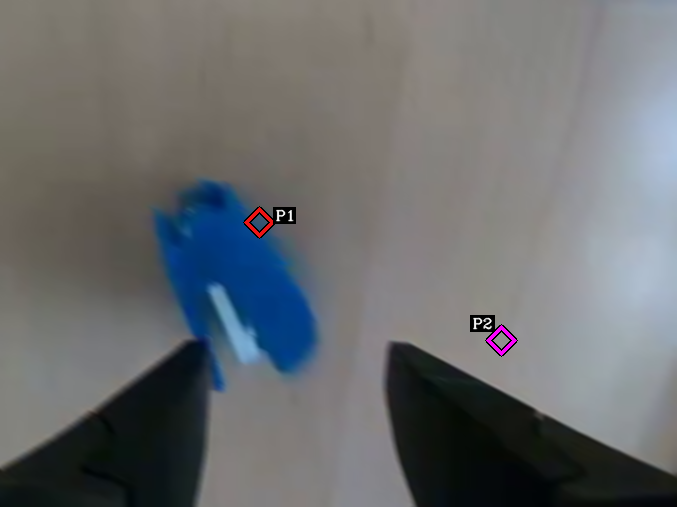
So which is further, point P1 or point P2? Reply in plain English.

Of point P1 and point P2, the camera is farther from point P2.

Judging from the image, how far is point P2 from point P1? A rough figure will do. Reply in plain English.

The direct distance between point P2 and point P1 works out to 8 centimeters.

